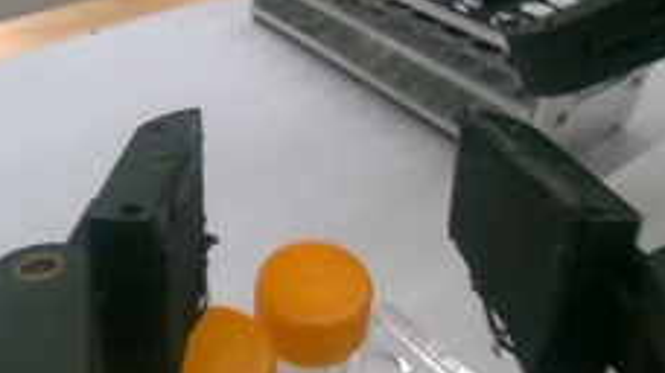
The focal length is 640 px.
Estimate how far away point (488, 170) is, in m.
0.094
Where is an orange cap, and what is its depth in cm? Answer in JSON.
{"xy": [313, 284], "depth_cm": 11.1}
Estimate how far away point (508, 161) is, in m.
0.088
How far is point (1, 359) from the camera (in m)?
0.058
